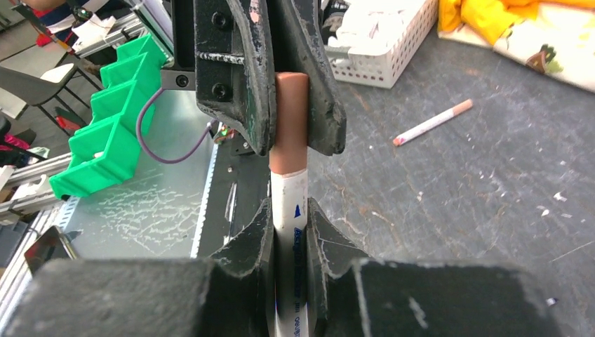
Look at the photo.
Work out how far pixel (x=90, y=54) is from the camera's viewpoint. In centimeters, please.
The distance between the lens and pixel (x=90, y=54) is 124.9 centimetres.
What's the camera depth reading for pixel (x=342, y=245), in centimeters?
Pixel (x=342, y=245) is at a depth of 8.9 centimetres.
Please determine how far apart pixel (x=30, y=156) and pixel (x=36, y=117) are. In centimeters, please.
The straight-line distance between pixel (x=30, y=156) and pixel (x=36, y=117) is 170.8 centimetres.
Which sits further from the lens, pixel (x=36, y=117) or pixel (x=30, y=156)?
Of the two, pixel (x=30, y=156) and pixel (x=36, y=117), the farther is pixel (x=36, y=117).
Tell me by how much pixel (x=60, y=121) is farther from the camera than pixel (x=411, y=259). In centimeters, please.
Depth-wise, pixel (x=60, y=121) exceeds pixel (x=411, y=259) by 39.6 centimetres.
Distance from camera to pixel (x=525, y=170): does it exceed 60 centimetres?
No
